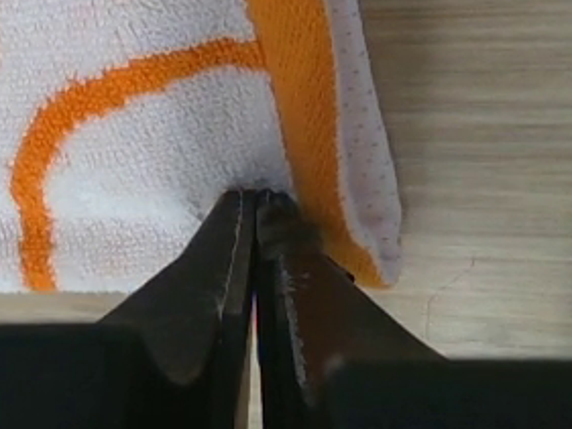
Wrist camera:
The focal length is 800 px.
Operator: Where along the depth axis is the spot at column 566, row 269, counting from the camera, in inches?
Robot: 5.8 in.
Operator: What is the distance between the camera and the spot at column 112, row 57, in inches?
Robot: 5.3 in.
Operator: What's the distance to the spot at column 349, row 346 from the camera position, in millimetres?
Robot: 83 mm.
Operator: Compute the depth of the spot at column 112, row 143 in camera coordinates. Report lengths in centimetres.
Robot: 14.6 cm.
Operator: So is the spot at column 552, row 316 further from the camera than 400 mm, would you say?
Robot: Nope.
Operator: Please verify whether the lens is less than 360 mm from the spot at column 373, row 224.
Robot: Yep.
